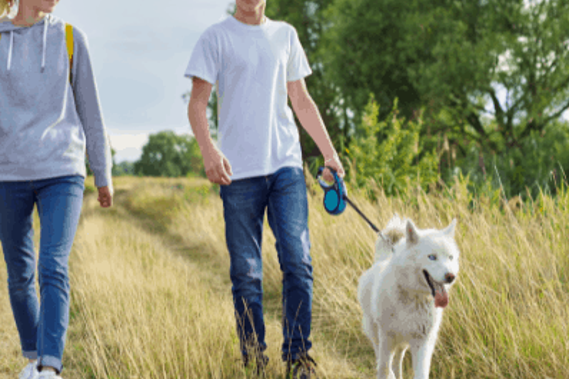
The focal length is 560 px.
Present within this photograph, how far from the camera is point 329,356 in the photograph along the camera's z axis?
3860 millimetres

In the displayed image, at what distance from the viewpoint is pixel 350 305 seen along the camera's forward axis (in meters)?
4.55

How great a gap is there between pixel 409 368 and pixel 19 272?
251cm

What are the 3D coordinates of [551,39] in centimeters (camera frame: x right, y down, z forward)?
(845, -479, 1810)

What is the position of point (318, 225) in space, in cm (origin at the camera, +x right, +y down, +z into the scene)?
(39, 42, 673)

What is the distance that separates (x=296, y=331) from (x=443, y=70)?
17696 mm

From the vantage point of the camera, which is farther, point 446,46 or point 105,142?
point 446,46

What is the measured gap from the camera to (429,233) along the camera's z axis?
2820 mm

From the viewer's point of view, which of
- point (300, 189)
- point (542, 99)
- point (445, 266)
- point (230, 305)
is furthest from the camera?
point (542, 99)

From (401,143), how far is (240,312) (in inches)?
255

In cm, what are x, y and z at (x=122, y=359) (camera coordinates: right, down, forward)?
(-90, 94, 309)

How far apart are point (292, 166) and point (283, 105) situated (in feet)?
1.18

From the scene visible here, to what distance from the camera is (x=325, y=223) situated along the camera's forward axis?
22.1ft

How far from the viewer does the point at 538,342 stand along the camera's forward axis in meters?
3.14

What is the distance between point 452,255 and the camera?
269 cm

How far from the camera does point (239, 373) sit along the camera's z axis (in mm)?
3042

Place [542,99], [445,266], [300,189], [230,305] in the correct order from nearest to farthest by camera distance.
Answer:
[445,266], [300,189], [230,305], [542,99]

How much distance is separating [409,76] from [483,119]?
18.8ft

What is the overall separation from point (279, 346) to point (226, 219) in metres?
1.04

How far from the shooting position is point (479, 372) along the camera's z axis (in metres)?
3.28

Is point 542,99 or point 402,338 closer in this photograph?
point 402,338

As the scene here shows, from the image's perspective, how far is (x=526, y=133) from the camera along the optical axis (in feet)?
65.4

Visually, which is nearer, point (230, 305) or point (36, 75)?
point (36, 75)
